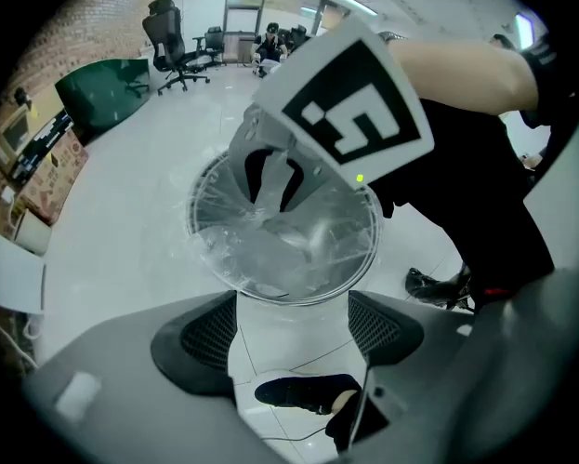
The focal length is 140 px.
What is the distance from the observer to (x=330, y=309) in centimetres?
38.6

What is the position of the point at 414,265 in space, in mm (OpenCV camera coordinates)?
(560, 157, 503)

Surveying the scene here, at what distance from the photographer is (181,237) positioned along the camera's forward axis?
1.286 feet

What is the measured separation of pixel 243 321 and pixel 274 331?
89 mm

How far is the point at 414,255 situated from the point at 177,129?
1492mm

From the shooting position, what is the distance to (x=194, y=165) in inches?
20.29

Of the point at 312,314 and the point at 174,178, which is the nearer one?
the point at 312,314

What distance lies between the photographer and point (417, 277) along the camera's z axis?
431 mm

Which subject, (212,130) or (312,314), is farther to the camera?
(212,130)

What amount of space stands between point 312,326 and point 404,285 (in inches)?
16.37

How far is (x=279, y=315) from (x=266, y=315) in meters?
0.04

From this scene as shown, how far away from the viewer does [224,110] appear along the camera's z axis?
0.76 meters

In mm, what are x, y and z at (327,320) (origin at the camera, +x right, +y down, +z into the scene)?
(111, 263, 371)

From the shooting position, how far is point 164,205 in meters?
0.42

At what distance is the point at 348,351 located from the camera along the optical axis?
339 millimetres

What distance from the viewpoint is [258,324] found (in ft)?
1.11

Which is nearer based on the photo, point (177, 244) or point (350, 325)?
point (350, 325)

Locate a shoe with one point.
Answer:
(309, 391)
